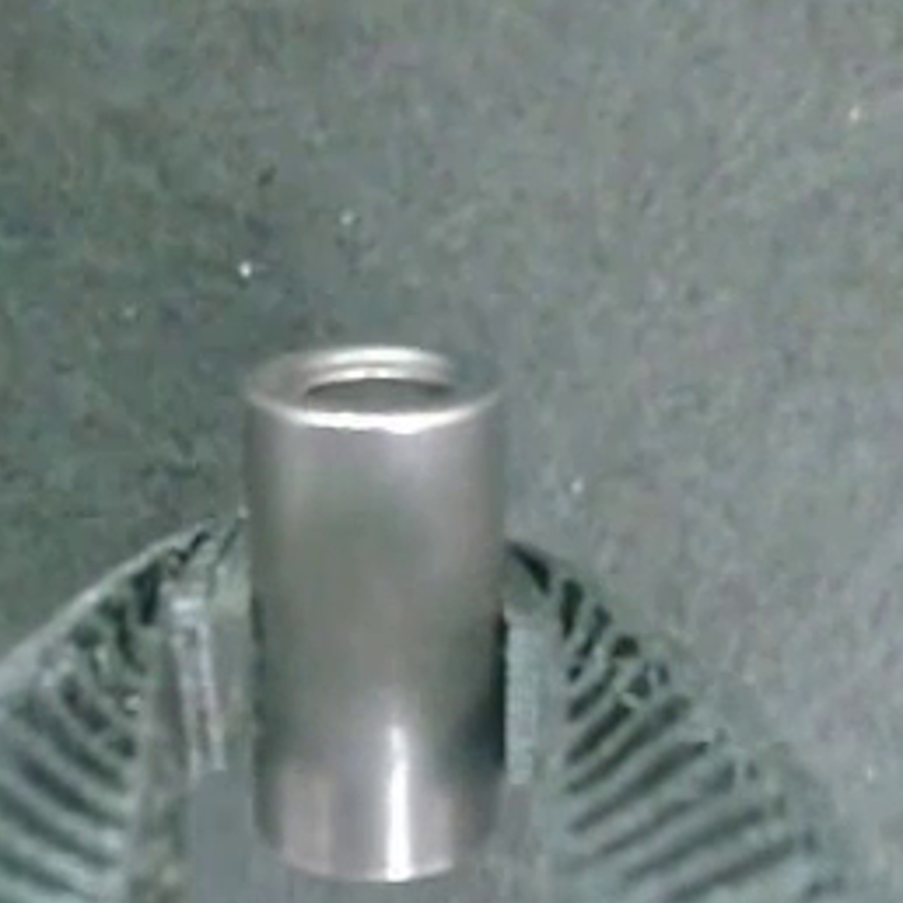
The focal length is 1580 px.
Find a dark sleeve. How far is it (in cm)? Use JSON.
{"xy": [376, 512], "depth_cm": 10.9}
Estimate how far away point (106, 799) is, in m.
0.10
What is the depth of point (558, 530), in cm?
15.5
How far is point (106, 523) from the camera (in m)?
0.16
